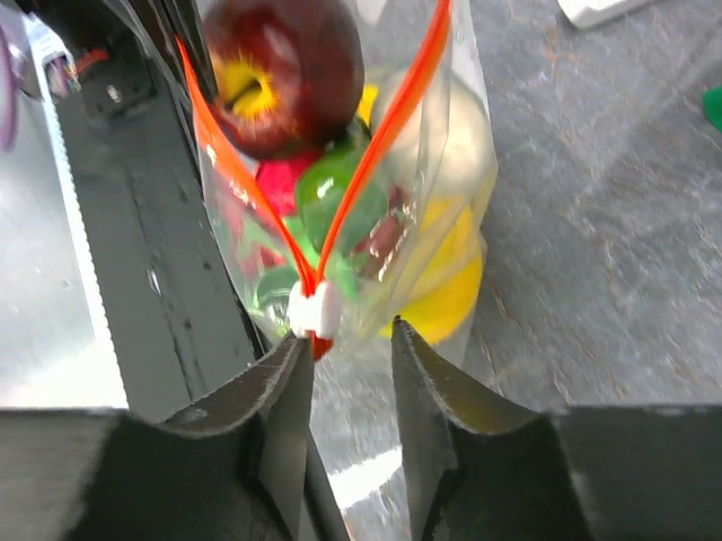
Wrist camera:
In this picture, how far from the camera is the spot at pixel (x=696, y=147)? 32.3 cm
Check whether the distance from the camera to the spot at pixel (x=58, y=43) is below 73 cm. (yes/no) yes
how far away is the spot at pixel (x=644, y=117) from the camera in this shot 33.5 cm
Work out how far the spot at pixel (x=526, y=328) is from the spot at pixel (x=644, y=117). 18.9 cm
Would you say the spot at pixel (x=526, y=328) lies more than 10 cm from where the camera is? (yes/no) yes
